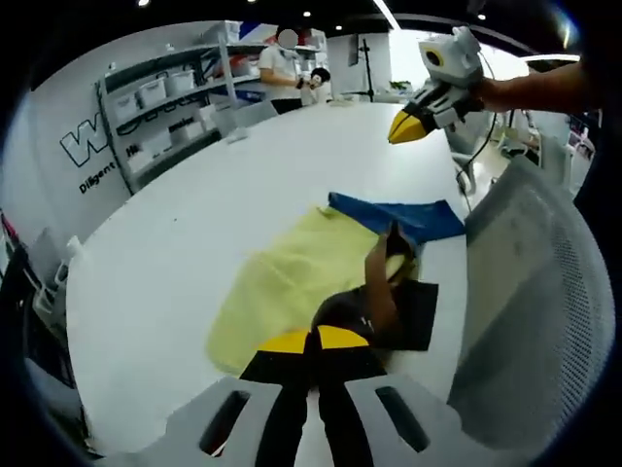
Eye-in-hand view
the bench at (194, 214) camera depth: 43.2 centimetres
the garment at (292, 282) camera depth: 24.5 centimetres
the spot at pixel (417, 190) camera depth: 39.3 centimetres
the spot at pixel (248, 223) camera depth: 37.3 centimetres
the spot at pixel (315, 62) camera depth: 317.8 centimetres
the spot at pixel (195, 363) camera depth: 18.1 centimetres
measured distance the bench at (194, 214) to the garment at (292, 282): 33.5 centimetres
the spot at pixel (195, 363) distance from the spot at pixel (405, 193): 45.6 centimetres
